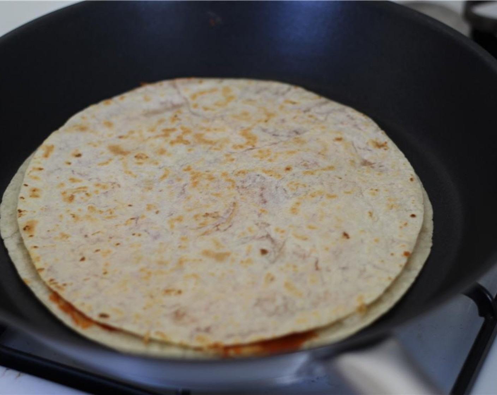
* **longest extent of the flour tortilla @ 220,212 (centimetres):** 20.3
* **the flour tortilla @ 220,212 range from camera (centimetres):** 46.9
